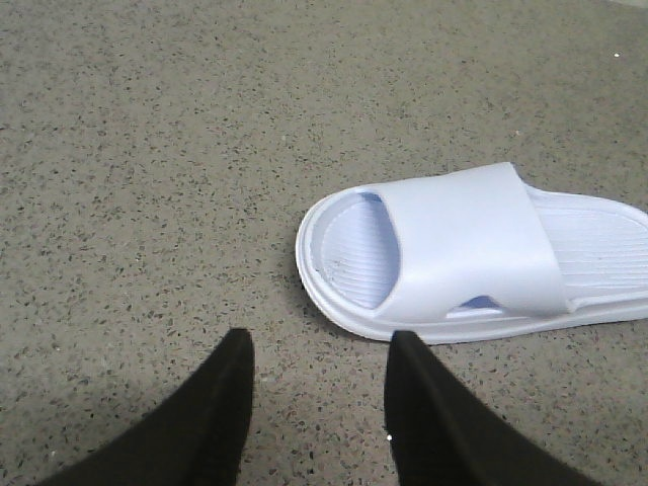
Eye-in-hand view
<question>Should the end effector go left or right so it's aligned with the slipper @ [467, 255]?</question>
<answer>Right.</answer>
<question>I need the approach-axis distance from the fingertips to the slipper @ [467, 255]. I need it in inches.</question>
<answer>About 5.0 inches.</answer>
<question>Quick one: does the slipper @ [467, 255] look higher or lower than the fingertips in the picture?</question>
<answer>Higher.</answer>
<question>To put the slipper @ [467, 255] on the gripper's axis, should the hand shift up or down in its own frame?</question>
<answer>Down.</answer>
